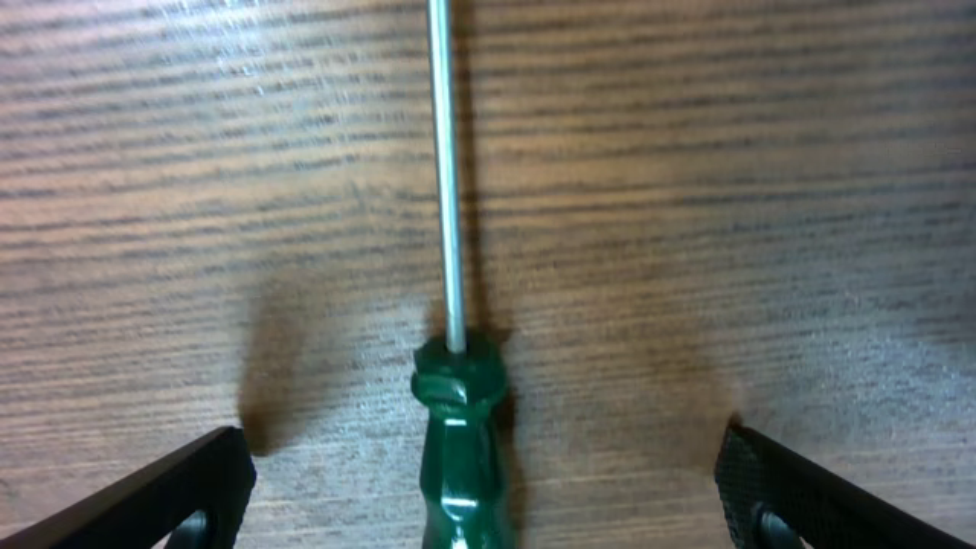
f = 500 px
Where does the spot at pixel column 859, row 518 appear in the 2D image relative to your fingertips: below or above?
Below
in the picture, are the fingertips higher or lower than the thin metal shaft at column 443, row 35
Lower
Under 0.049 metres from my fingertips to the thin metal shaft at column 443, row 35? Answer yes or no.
No
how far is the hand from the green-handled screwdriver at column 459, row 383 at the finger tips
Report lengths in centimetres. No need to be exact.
Approximately 3 centimetres
